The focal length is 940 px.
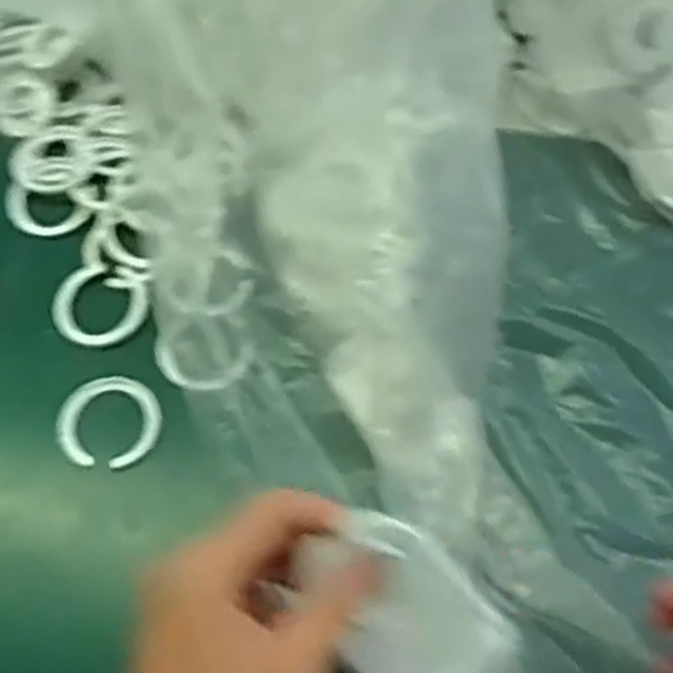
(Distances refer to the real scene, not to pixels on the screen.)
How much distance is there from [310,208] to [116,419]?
0.16 m

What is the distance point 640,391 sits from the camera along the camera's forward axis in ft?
1.70

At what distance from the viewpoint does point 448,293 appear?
515 millimetres

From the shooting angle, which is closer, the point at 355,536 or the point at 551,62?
the point at 355,536

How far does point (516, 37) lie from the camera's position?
61.7cm

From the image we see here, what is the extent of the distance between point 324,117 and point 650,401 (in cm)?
23.5

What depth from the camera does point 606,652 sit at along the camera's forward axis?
1.448 feet

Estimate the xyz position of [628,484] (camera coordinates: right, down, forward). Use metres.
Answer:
(0.148, 0.074, 0.495)

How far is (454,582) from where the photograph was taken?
38.0 cm

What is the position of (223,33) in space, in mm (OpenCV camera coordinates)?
(-63, -169, 513)

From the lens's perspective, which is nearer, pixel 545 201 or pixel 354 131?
pixel 354 131

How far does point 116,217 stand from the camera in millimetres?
556

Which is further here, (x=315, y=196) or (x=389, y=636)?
(x=315, y=196)

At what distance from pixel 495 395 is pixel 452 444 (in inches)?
1.52

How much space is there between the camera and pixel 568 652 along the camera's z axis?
45.2 centimetres

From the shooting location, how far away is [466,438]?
1.622ft

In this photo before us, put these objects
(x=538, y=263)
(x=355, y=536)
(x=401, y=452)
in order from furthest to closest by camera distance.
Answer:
(x=538, y=263) > (x=401, y=452) > (x=355, y=536)

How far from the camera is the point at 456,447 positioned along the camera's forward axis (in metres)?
0.49

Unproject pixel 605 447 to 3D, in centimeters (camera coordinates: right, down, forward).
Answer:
(14.0, 5.7, 50.4)

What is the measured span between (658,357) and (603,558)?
115 mm

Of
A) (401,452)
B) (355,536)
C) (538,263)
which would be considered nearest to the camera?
(355,536)

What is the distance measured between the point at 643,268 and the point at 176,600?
0.34m

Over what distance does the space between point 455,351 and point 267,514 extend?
193 millimetres
